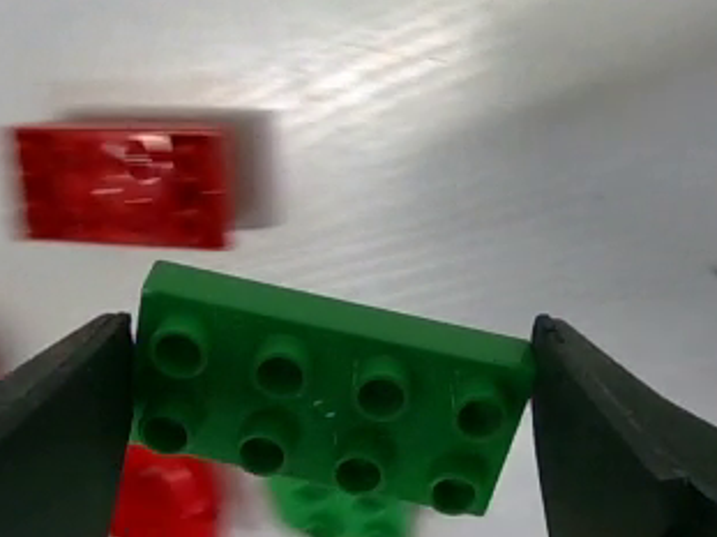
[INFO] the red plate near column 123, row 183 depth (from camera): 23.4 cm
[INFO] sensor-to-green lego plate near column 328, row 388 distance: 14.4 cm
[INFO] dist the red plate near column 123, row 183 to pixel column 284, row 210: 4.3 cm
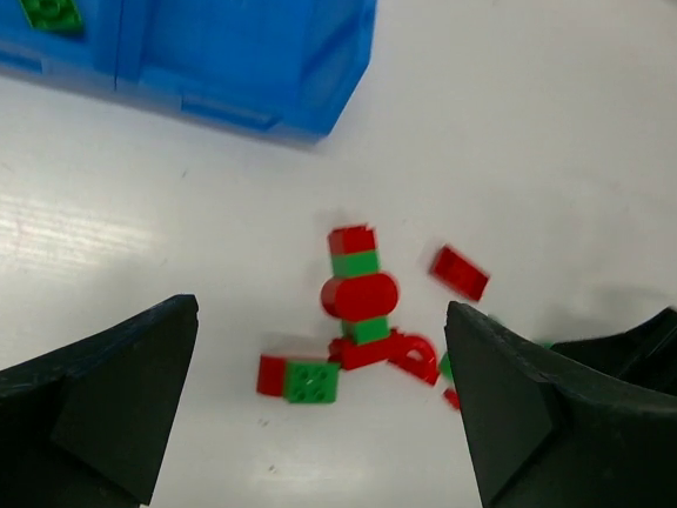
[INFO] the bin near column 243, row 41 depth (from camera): 38.3 cm
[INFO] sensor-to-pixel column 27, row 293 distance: 31.5 cm
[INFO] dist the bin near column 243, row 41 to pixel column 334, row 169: 13.1 cm
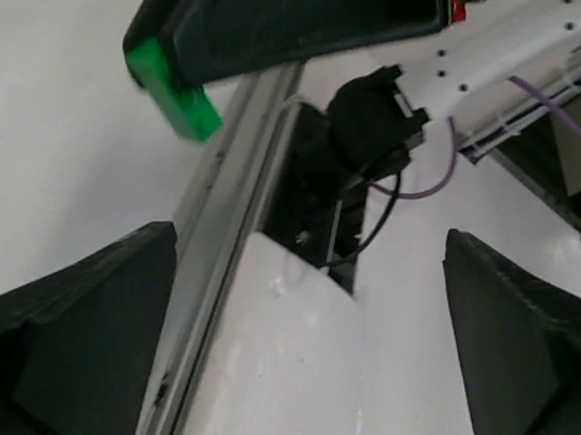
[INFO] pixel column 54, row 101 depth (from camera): 45.7 cm
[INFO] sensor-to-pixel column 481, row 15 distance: 70.9 cm
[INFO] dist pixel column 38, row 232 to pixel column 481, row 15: 58.6 cm
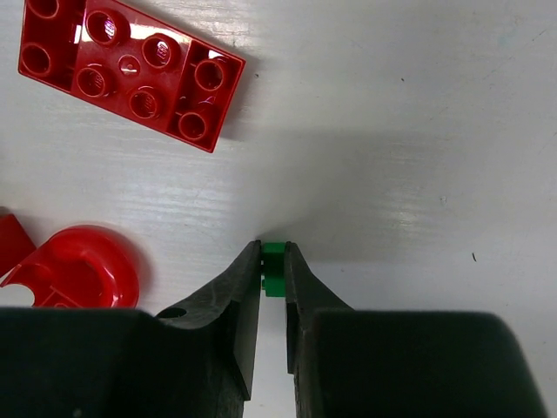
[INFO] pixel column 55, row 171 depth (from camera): 13.5 cm
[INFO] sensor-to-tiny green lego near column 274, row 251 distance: 14.1 cm
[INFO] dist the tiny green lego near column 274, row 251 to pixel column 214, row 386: 8.0 cm
